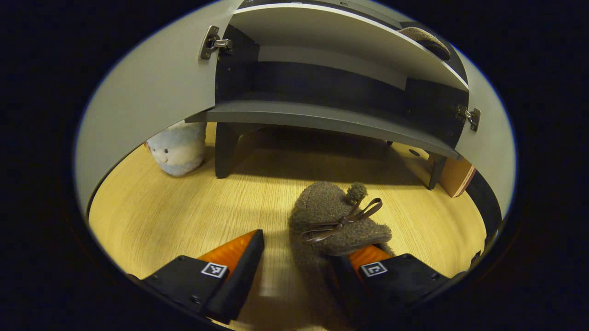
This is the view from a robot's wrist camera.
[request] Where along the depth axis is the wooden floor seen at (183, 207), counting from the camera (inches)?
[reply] Around 6.3 inches
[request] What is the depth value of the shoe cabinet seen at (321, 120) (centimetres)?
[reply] Around 15.6 centimetres
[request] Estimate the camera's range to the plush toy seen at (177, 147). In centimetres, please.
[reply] Around 17.0 centimetres
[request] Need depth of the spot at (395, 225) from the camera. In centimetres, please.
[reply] Around 17.4 centimetres
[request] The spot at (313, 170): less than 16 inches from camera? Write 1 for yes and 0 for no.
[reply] 1
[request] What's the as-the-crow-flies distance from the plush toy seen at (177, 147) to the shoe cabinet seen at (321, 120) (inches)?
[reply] Around 8.2 inches
